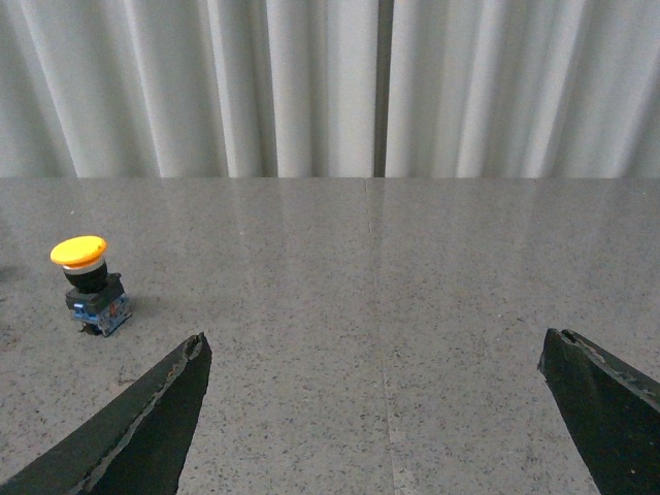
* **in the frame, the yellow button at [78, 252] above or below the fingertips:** above
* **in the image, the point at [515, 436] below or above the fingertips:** below
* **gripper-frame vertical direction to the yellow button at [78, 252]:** down
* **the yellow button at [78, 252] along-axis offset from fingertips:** 192 millimeters
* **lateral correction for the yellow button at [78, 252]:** left
